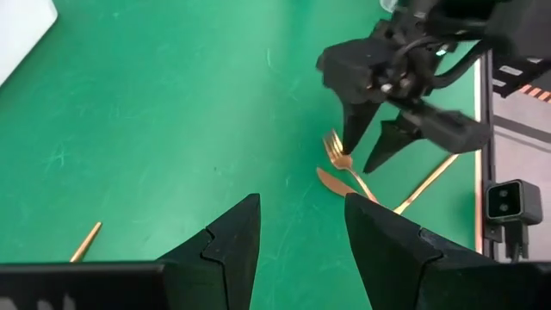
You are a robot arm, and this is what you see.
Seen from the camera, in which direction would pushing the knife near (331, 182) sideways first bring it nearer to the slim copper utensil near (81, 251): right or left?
left
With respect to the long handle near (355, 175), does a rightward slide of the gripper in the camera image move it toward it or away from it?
toward it
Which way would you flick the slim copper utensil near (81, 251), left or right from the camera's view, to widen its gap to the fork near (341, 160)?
left
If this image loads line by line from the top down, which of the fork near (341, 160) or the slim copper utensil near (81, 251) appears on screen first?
the fork
